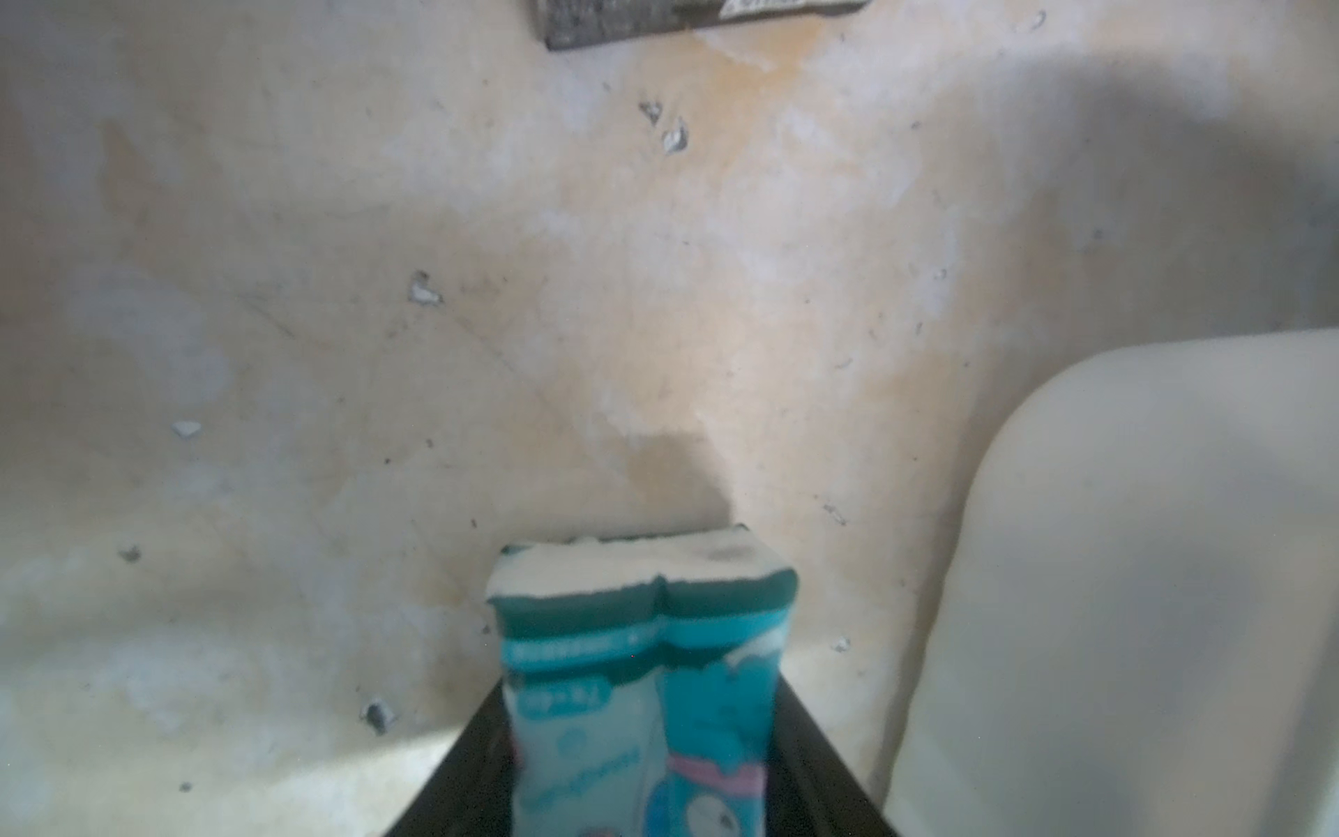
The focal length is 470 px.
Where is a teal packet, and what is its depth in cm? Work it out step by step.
Pixel: (644, 629)
Edge pixels: (503, 681), (777, 681)
Size in pixels = 777 − 503 = 274 px
Real size ≈ 4.1 cm
Distance from the camera = focal length × real size ÷ size in pixels = 470 × 4.1 ÷ 274 = 7.0 cm
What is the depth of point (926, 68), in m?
0.099
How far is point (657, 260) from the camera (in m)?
0.093
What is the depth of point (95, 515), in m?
0.081
